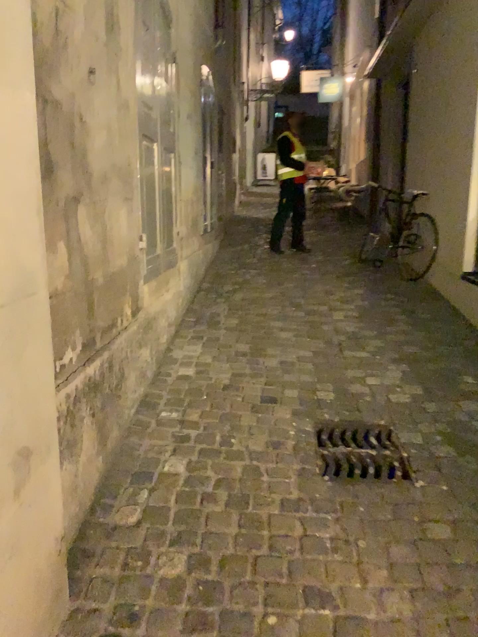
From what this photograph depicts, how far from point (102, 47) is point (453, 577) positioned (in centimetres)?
227

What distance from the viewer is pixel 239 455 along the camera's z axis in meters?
2.29

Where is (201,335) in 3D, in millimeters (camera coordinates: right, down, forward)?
(-254, 171, 3693)

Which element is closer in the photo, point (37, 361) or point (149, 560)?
point (37, 361)

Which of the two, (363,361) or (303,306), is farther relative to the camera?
(303,306)

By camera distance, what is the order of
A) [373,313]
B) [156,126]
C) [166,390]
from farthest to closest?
1. [373,313]
2. [156,126]
3. [166,390]

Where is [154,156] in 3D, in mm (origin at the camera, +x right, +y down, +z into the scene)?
(-475, -879, 3004)

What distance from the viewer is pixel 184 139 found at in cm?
436

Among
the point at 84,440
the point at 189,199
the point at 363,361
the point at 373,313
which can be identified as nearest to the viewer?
the point at 84,440

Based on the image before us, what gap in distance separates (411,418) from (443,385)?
437mm

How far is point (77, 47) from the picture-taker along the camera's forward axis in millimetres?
1811

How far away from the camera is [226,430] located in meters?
2.49

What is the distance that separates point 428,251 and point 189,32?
2866 mm

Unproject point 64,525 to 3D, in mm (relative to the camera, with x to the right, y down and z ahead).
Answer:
(-498, 615, 1521)

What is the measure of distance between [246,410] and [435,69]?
378 cm

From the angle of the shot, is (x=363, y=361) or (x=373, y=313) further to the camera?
(x=373, y=313)

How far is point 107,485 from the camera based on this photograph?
80.3 inches

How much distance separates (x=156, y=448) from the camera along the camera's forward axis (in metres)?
2.30

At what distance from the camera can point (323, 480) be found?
2.14m

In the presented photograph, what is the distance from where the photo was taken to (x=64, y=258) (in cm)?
175

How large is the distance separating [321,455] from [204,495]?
23.3 inches

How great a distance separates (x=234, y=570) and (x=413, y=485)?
33.3 inches

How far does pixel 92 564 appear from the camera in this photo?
5.45ft
